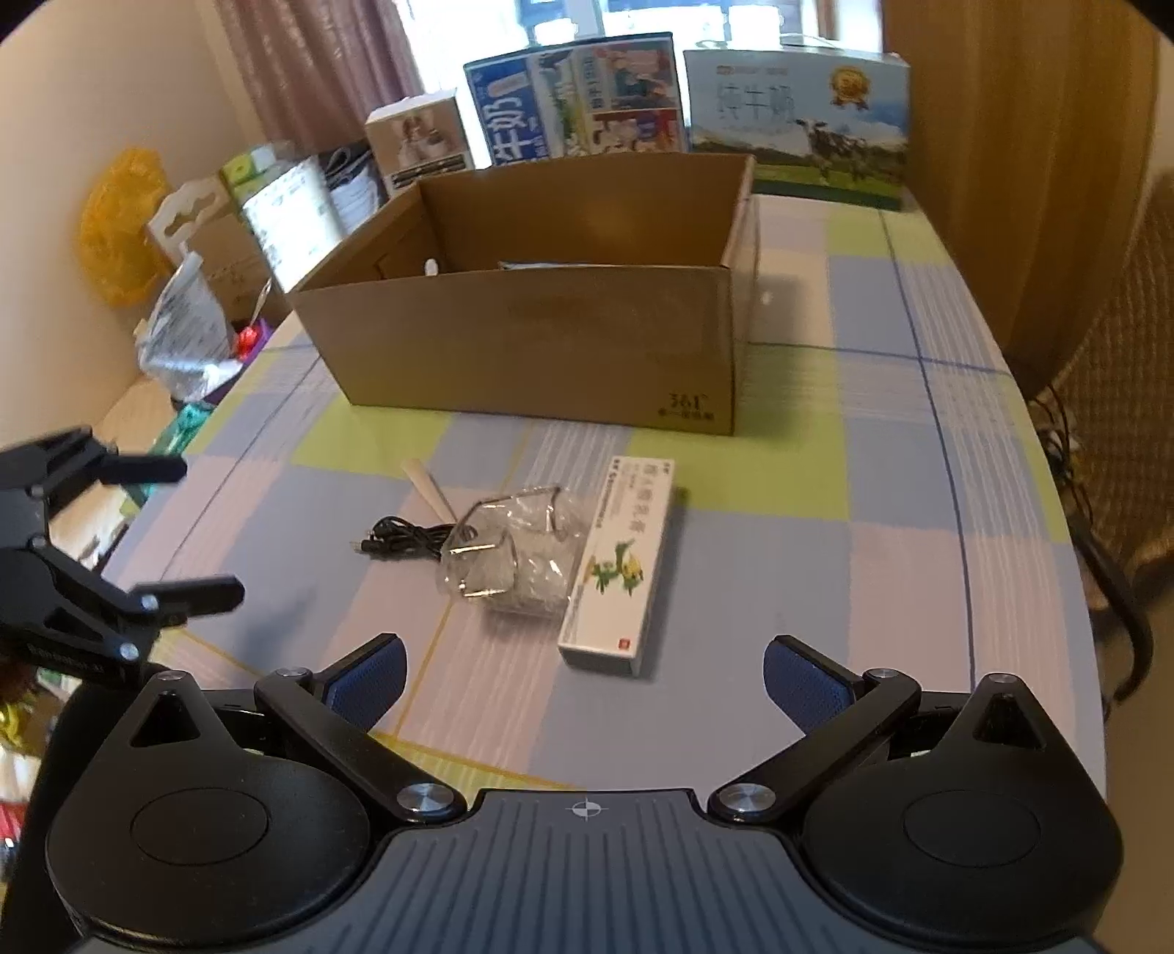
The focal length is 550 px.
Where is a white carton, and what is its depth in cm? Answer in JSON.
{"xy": [605, 617], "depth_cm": 25.8}
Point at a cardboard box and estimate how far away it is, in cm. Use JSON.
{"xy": [633, 329], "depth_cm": 30.5}
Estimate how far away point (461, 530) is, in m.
0.304
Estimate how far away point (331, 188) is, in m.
1.272
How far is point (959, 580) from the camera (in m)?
0.257
